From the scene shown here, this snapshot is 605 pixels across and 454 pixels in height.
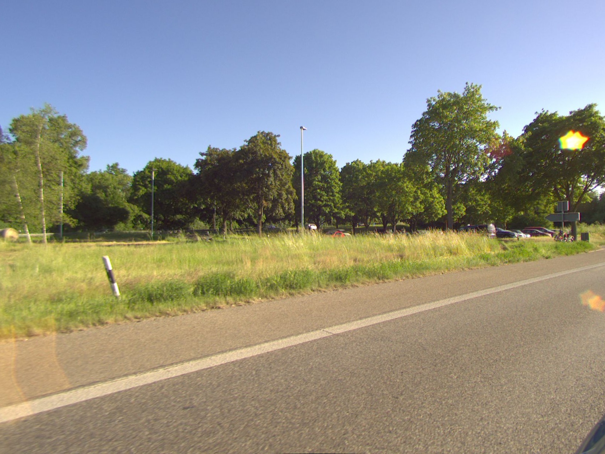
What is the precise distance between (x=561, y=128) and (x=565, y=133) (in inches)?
45.4

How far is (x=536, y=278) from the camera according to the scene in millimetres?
10375

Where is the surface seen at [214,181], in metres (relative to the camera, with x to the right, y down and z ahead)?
(-9.80, -4.84, 42.25)

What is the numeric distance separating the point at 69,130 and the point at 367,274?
86633 millimetres

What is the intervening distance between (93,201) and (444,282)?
227 feet

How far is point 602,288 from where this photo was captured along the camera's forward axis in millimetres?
8623

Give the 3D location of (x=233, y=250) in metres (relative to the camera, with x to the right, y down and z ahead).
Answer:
(-2.83, 0.92, 15.56)

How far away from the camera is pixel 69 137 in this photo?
79.5 meters

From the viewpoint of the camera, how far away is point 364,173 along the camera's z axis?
5718 cm

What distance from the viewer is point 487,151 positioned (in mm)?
33338

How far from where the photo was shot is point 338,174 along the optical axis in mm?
73248

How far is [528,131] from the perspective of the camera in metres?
31.9

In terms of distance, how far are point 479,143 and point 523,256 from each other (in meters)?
20.3

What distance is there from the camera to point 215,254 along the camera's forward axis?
48.4 feet

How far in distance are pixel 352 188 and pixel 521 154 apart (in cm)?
3025

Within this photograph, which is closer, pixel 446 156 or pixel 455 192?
pixel 446 156

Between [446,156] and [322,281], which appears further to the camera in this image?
[446,156]

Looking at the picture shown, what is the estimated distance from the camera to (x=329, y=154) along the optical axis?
72794mm

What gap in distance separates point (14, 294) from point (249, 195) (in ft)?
128

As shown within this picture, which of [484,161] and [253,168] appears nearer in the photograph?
[484,161]

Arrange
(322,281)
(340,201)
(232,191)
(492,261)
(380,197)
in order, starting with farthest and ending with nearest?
(340,201), (380,197), (232,191), (492,261), (322,281)

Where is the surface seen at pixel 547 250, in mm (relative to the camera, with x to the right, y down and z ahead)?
(12774, 1192, 19004)

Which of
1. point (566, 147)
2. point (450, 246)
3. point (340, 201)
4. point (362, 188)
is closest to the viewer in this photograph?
point (450, 246)
